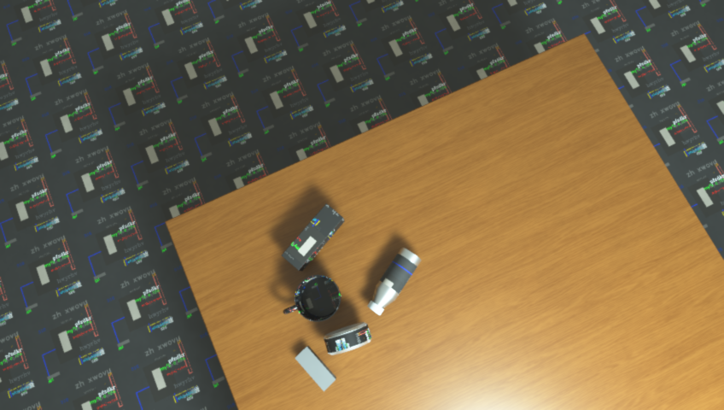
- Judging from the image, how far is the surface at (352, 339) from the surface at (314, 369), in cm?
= 11.4
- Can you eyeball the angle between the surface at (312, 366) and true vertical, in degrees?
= 90
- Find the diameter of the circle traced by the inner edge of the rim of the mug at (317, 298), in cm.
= 8.1
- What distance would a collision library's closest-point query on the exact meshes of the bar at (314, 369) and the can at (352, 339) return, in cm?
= 2.9
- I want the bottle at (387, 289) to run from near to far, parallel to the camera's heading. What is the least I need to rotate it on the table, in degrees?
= 37
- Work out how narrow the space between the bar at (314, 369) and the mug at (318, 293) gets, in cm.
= 5.4
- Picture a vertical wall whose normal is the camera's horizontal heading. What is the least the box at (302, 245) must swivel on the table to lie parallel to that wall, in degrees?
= 50
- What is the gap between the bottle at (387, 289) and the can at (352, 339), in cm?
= 2.6
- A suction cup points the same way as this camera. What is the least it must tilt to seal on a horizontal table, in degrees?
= 10
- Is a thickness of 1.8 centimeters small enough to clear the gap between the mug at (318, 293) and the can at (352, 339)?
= Yep.
